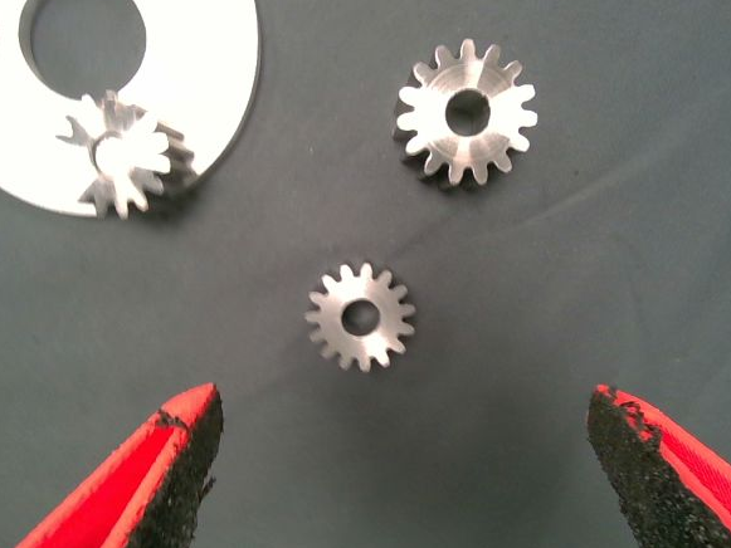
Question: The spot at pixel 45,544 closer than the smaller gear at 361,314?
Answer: yes

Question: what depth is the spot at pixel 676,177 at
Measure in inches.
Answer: ~7.8 inches

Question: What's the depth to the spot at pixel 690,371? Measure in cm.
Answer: ~20.8 centimeters

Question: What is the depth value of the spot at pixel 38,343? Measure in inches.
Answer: ~8.1 inches

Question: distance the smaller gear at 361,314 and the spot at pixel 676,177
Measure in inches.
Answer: ~5.6 inches

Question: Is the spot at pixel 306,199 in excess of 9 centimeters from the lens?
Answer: yes

